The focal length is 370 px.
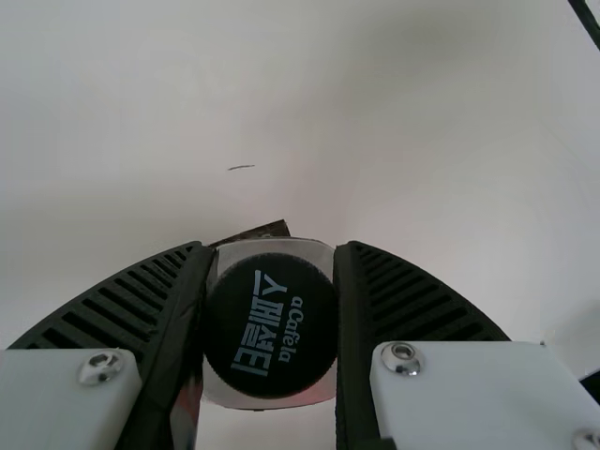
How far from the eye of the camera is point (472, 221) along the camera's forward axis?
1.070 ft

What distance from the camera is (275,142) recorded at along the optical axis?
0.33m

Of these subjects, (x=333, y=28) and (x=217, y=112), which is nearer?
(x=217, y=112)

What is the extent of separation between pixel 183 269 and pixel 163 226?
0.21 m

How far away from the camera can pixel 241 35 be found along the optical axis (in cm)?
35.1

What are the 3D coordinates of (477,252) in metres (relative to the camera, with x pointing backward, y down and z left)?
(-0.320, 0.029, -0.156)

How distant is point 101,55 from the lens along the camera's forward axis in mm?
333

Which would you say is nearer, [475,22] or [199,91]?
[199,91]

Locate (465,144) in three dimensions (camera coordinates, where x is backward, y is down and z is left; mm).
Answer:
(-343, -70, -156)

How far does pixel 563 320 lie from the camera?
0.31 m

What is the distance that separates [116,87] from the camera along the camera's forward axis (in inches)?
12.89

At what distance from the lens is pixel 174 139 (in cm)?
32.1

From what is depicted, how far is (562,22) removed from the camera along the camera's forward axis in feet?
1.26

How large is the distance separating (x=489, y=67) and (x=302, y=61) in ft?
0.62

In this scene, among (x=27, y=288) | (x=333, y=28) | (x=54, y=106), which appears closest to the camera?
(x=27, y=288)

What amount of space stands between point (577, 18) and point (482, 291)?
1.046 feet

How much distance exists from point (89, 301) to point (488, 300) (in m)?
0.31

